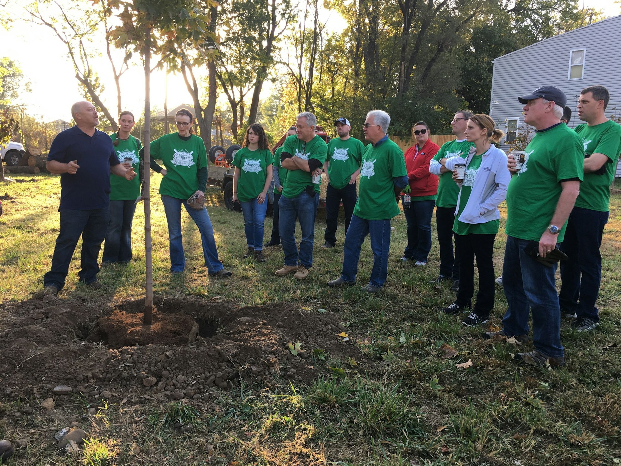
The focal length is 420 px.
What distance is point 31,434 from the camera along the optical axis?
8.27 ft

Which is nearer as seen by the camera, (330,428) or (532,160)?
(330,428)

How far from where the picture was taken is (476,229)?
4.21m

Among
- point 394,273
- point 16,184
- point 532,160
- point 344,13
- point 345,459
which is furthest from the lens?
point 344,13

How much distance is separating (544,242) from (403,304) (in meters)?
2.00

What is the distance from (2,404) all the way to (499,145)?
24.5 metres

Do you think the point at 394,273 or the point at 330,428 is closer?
the point at 330,428

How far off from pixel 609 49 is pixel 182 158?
2331 centimetres

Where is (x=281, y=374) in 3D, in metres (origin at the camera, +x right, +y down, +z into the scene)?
(-0.22, 1.08, 3.24)

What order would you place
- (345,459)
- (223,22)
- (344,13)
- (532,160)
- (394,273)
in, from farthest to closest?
(344,13) → (394,273) → (223,22) → (532,160) → (345,459)

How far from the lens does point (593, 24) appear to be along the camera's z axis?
68.7 ft

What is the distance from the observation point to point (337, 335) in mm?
3945

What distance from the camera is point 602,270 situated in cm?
635

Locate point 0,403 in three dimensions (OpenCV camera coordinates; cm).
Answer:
(-200, 110, 273)

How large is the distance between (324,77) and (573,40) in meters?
14.6

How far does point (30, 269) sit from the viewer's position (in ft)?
18.9

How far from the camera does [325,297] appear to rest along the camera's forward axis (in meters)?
5.12

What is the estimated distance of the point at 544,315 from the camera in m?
3.35

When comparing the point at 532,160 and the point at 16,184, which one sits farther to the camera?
the point at 16,184

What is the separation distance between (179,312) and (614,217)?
458 inches

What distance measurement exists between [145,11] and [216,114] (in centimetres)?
4302

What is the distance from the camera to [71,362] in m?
3.20

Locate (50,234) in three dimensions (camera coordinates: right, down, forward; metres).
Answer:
(-4.83, 0.03, 7.88)
